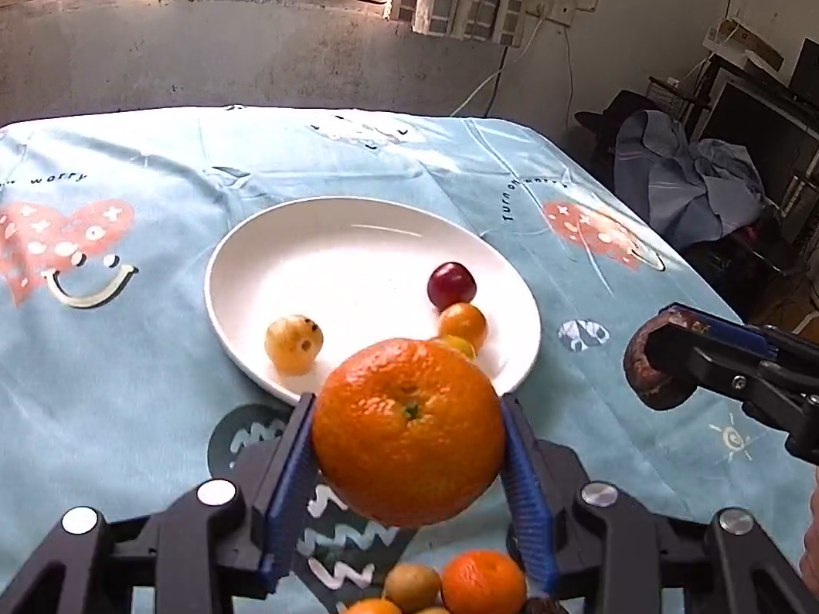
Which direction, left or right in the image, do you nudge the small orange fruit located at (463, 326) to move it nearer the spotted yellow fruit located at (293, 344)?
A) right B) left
B) left

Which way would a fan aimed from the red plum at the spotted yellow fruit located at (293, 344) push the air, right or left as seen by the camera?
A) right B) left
B) left

